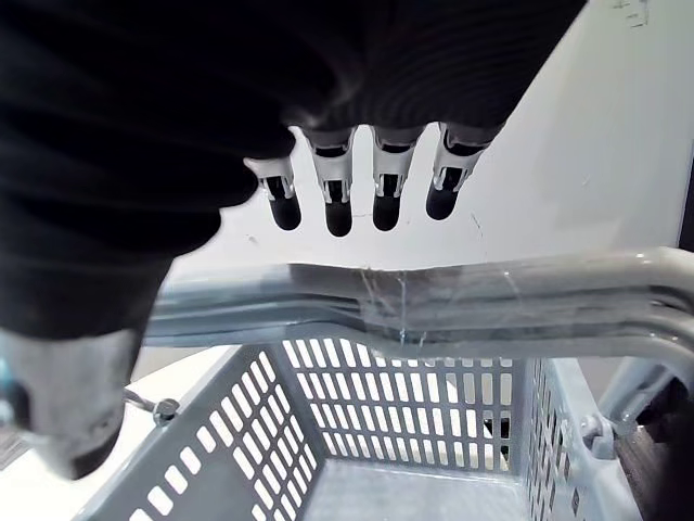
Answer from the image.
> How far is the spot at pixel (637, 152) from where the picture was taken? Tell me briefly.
Somewhere near 41.1 centimeters.
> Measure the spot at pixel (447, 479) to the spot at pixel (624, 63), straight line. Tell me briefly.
Around 51.7 centimeters.
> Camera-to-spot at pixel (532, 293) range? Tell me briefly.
About 10.7 centimeters from the camera.
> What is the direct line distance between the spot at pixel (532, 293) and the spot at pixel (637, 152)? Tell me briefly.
46.7 centimeters or so.
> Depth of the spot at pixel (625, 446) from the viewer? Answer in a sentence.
The spot at pixel (625, 446) sits about 12.8 centimeters away.
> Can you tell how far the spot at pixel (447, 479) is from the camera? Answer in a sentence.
That's 35.5 centimeters.
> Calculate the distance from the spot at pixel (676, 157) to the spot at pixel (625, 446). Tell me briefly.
About 47.3 centimeters, straight-line.
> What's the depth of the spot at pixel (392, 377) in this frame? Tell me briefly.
32.8 centimeters or so.
